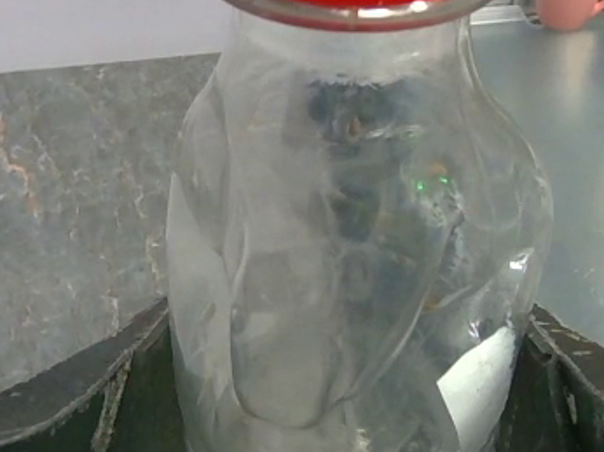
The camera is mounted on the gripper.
> Report the depth value at point (393, 6). Answer in centimeters.
6.1 cm.
> Report the depth value at point (559, 430). Answer in centimeters.
8.7 cm.
> Report the depth value at point (583, 344). Answer in centimeters.
10.1 cm.
